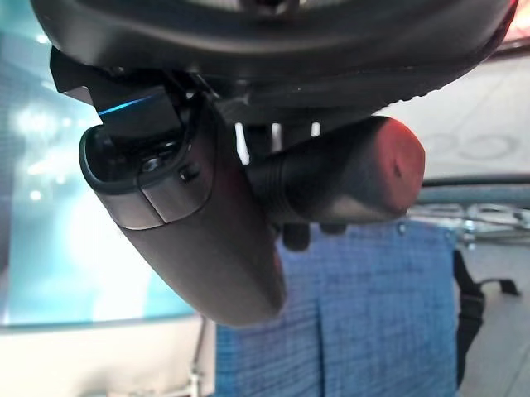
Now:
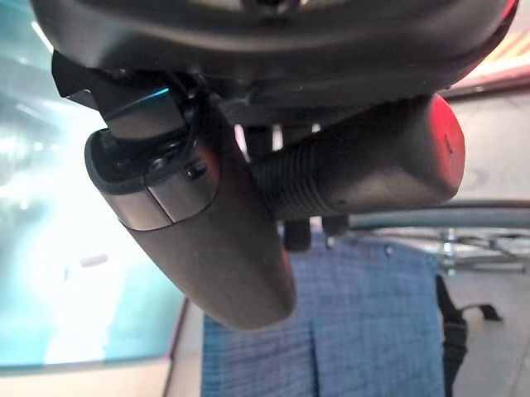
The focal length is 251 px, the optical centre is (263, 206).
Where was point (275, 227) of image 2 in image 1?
on the gripper
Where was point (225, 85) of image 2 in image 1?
on the gripper
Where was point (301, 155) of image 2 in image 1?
moved
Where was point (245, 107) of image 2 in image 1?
on the gripper
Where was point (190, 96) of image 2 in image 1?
on the gripper
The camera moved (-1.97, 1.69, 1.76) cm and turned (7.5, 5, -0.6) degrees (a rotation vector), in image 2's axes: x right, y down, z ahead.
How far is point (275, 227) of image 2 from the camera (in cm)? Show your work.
In image 1: it moves with the camera, so can't triangulate
Estimated depth ≈ 7.9 cm
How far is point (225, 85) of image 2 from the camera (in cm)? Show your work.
In image 1: it moves with the camera, so can't triangulate
Estimated depth ≈ 5.5 cm
